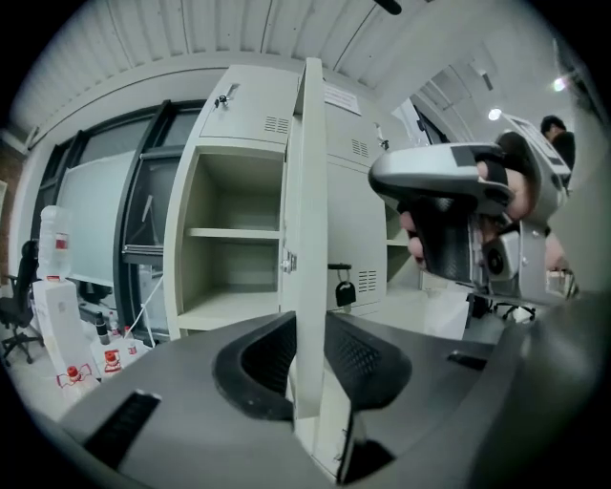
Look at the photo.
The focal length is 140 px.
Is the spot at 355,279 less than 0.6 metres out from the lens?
yes

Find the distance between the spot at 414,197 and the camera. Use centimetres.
roughly 9.9 centimetres

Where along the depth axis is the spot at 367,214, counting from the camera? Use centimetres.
roughly 42.5 centimetres

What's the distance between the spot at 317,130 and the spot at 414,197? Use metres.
roughly 0.102 metres

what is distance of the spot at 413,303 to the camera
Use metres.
roughly 0.514 metres

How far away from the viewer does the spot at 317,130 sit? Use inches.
roughly 4.4 inches

